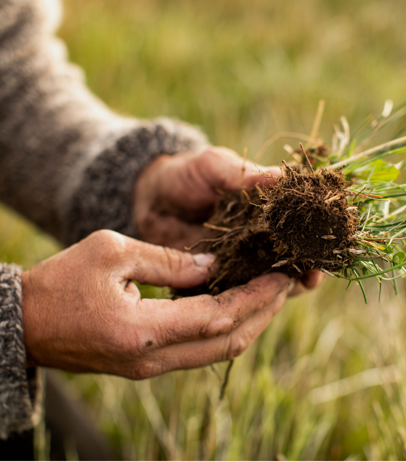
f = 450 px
When you look at this picture and think about how far things are from the camera, which would you say is nearer, the knit sleeve cuff @ (x=122, y=176) or the spot at (x=38, y=281)? Return JSON.
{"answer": "spot at (x=38, y=281)"}

What's the distance to the spot at (x=314, y=250) from the camera position (cm)? Return JSON.
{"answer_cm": 16.6}

How much distance separates the camera from the spot at (x=344, y=332) (cm)? Return JSON.
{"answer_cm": 35.1}

